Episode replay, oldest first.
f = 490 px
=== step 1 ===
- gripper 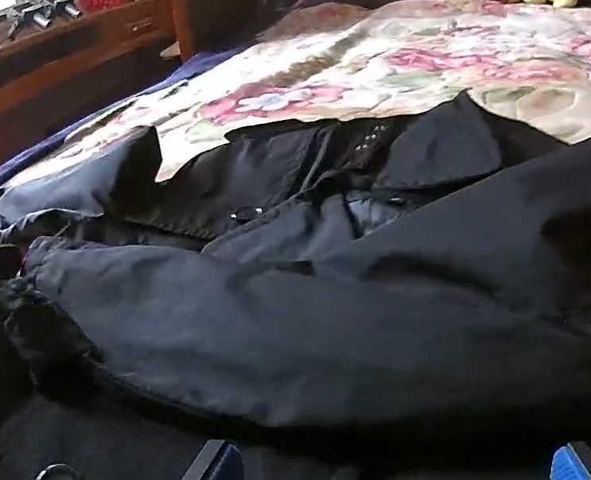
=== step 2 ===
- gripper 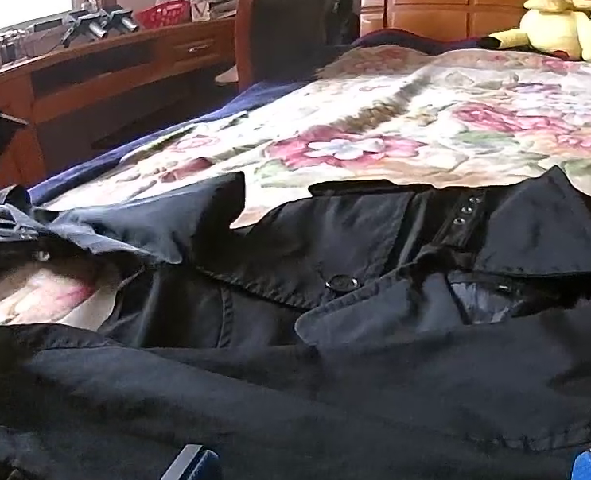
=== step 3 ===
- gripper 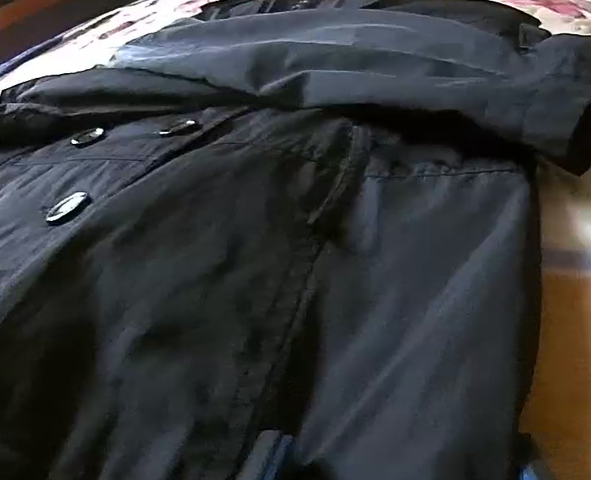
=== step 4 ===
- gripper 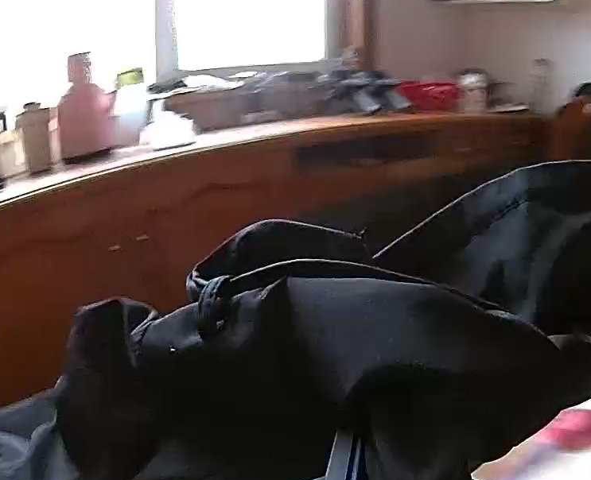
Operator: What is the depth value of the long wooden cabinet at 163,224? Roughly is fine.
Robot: 0.91 metres.
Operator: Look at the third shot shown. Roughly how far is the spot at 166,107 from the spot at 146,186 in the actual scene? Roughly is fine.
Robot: 0.12 metres.
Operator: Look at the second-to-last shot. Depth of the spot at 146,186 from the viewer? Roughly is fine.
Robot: 0.20 metres.
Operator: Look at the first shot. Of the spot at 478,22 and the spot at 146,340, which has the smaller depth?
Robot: The spot at 146,340.
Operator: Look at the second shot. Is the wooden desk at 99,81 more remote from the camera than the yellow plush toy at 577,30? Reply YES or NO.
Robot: YES.
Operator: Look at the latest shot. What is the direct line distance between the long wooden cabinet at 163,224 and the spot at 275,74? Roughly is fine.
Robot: 0.79 metres.
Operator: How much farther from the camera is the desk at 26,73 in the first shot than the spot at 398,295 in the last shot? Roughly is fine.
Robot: 1.12 metres.
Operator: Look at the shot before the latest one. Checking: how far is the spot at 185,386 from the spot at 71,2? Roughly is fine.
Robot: 1.77 metres.
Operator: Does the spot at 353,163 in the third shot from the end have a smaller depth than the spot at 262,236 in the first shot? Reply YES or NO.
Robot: NO.
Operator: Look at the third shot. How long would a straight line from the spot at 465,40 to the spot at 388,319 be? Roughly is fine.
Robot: 0.17 metres.
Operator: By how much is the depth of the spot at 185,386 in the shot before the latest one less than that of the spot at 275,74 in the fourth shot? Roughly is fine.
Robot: 1.37 metres.
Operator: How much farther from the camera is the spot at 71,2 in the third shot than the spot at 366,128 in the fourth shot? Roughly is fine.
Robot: 0.27 metres.
